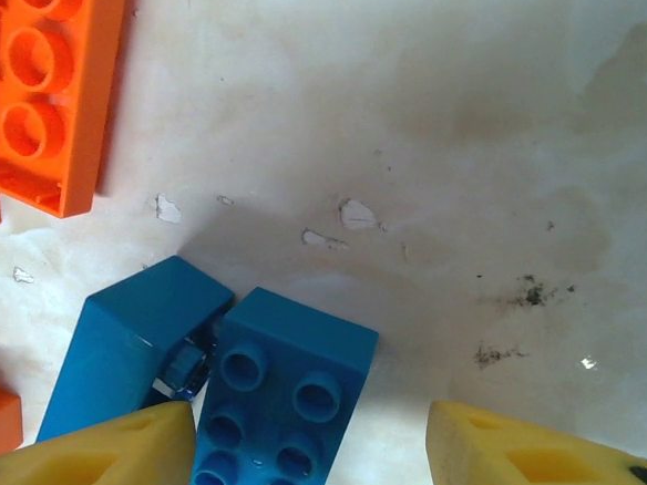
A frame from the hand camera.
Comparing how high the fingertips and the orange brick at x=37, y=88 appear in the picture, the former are lower.
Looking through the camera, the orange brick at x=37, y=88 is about 9.5 centimeters away.
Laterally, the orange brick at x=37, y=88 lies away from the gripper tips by 6.0 centimeters to the left.
